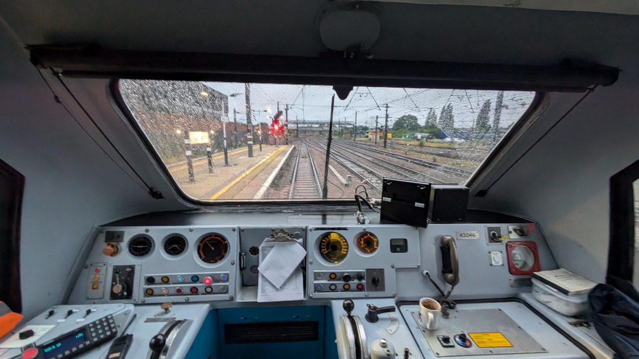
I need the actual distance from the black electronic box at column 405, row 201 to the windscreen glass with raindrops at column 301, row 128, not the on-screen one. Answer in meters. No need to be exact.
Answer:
0.54 m.
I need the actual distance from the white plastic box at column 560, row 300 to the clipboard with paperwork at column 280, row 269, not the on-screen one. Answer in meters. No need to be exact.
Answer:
1.01 m.
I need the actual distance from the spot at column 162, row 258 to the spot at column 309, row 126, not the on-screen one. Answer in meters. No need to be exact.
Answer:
0.79 m.
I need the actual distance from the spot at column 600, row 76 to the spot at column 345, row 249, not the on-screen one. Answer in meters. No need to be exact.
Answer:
1.00 m.
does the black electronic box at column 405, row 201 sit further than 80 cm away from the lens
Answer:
Yes.
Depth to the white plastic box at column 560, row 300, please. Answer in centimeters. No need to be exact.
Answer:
100 cm.
